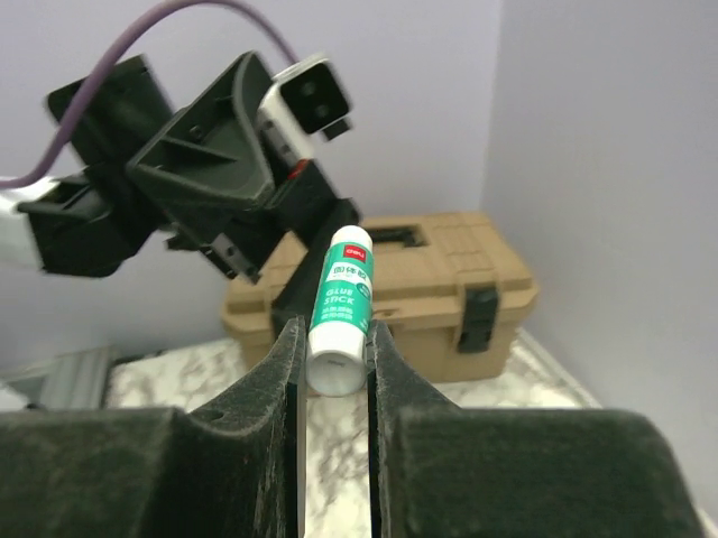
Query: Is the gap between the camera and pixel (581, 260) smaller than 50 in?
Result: Yes
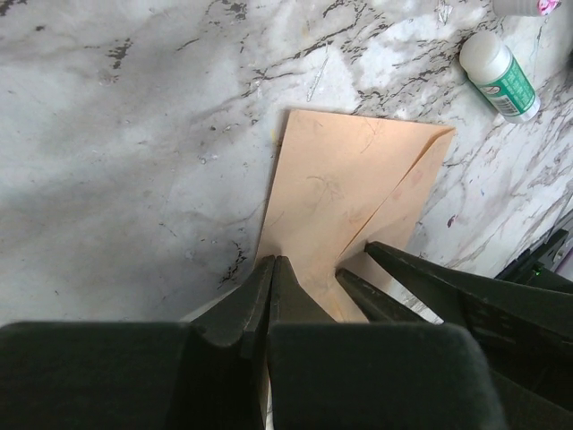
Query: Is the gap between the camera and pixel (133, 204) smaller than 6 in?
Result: Yes
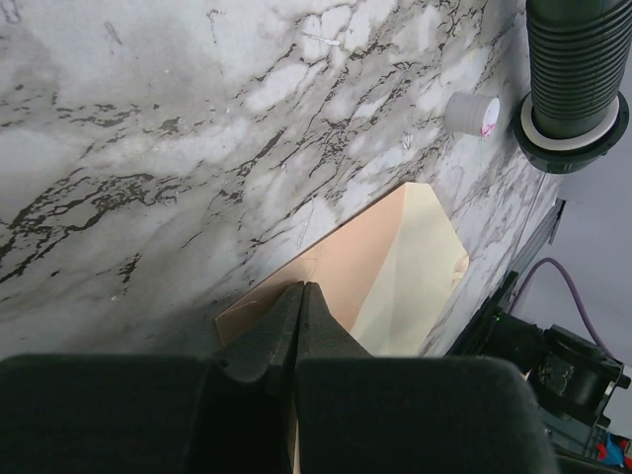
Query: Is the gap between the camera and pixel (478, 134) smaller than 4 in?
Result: No
